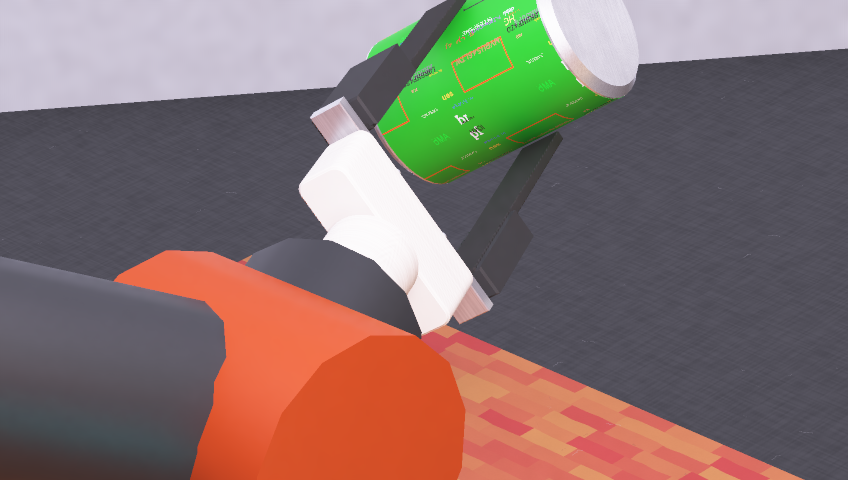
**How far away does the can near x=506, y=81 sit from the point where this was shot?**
125 centimetres

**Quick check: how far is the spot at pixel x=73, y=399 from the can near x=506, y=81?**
34 centimetres

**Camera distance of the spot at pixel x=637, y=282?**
302 centimetres

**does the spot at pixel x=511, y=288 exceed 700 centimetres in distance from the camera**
no

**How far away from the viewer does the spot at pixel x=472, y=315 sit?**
120 centimetres

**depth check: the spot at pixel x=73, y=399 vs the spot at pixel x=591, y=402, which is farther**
the spot at pixel x=591, y=402

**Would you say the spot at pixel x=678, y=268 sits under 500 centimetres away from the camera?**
yes

